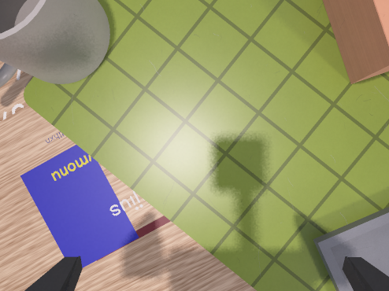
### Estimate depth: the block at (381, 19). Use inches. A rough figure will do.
9 in

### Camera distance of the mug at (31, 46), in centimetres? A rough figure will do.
22 cm

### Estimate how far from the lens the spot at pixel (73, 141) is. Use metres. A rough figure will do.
0.31 m

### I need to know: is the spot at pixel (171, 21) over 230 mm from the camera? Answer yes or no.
Yes

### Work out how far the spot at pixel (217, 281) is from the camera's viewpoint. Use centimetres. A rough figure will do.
30 cm

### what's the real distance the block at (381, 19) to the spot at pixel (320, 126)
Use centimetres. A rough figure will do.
9 cm

